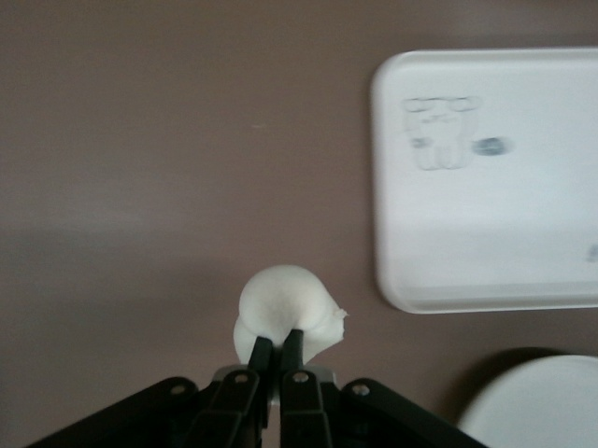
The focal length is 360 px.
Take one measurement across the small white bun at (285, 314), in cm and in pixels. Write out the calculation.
Real span: about 5.4 cm
Edges: (238, 314), (347, 314)
Apparent span = 347 - 238 = 109 px
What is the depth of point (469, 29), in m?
0.314
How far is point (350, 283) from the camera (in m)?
0.311
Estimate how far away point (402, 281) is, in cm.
30.8
